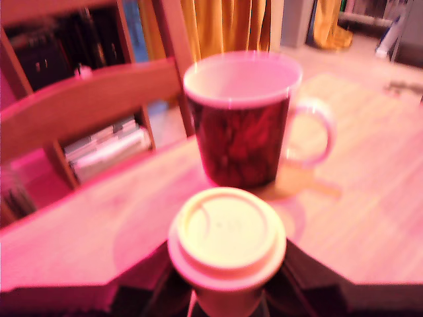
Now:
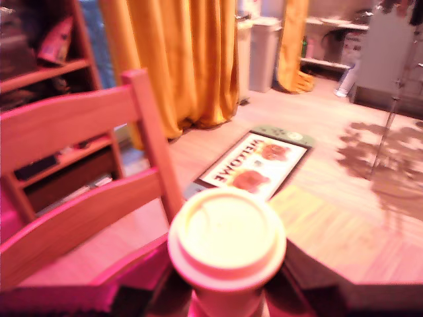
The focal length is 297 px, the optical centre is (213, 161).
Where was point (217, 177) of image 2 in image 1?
hidden
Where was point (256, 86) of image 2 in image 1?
[289, 41]
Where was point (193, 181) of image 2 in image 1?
hidden
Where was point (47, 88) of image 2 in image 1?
[71, 20]
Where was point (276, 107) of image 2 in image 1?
[309, 64]
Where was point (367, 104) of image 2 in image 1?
[410, 62]
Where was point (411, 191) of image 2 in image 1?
out of view
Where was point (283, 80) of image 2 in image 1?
[319, 35]
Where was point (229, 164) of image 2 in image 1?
hidden
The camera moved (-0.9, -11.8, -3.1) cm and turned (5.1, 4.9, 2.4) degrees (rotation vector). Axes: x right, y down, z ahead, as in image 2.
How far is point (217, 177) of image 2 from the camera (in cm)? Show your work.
In image 1: hidden, so can't triangulate
Depth by eye ≈ 164.8 cm
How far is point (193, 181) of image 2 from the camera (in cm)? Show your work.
In image 1: hidden, so can't triangulate
Depth by eye ≈ 164.1 cm
